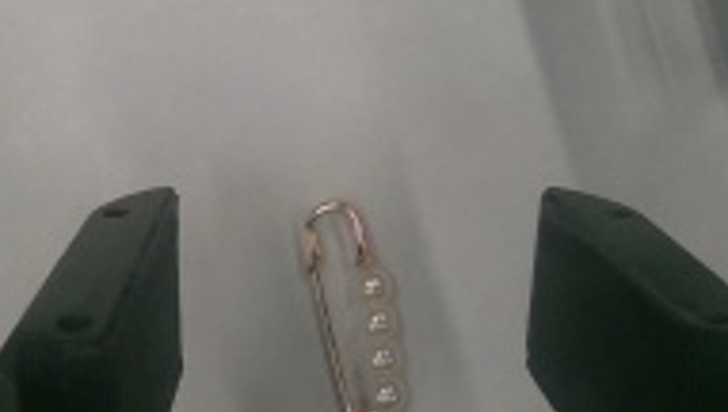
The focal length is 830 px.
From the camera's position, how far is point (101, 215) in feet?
0.297

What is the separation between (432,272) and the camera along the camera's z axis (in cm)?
13.3

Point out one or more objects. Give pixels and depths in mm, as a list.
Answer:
- small rose-gold safety pin (352, 322): 131 mm

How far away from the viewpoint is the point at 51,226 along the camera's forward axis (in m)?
0.126

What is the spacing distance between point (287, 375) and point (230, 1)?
60 mm

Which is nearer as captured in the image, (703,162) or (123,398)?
(123,398)

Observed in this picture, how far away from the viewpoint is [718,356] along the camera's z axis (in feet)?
0.228

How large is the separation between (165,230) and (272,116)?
42 millimetres

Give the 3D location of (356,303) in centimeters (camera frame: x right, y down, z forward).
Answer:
(-0.2, 1.5, 13.1)

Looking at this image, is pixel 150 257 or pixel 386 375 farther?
pixel 386 375

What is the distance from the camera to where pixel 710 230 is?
0.137 meters

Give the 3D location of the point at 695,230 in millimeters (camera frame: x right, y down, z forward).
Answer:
(52, 4, 137)

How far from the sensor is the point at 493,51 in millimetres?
134

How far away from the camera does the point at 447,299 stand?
0.133 m

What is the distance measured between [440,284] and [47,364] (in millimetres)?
77

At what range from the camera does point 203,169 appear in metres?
0.129

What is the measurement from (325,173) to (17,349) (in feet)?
0.229
